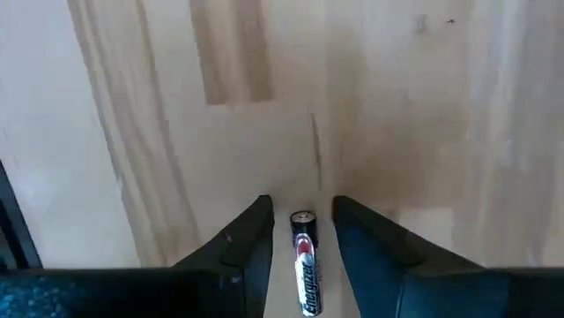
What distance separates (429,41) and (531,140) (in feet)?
0.166

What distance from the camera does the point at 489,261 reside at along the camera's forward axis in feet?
0.365

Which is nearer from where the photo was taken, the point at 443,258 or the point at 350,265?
the point at 443,258

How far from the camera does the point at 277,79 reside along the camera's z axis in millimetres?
99

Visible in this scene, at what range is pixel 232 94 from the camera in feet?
0.333

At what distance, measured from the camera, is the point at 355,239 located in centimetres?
8.5

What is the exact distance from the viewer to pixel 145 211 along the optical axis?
11.7 cm

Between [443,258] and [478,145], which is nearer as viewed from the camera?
[443,258]

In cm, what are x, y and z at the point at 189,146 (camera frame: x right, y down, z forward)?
(-3.4, -0.5, 10.8)

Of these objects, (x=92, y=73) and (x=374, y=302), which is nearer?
(x=374, y=302)

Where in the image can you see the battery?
(304, 250)

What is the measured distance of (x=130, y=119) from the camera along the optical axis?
107 mm

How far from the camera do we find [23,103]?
0.106 metres

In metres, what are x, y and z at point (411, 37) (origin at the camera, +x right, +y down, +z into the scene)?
(0.042, -0.039, 0.091)

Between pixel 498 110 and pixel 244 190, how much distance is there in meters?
0.094

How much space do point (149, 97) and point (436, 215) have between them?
0.382 ft

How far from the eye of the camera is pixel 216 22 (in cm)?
9.5

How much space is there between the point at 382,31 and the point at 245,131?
0.057 m
